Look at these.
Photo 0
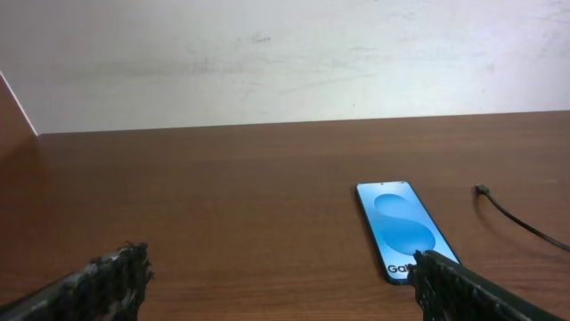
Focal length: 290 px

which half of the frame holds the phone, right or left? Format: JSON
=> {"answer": "right"}
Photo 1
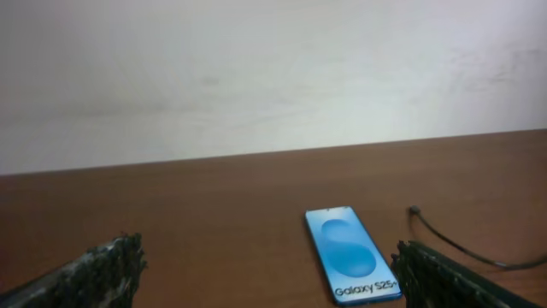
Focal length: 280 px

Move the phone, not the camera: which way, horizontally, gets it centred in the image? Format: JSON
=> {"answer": "left"}
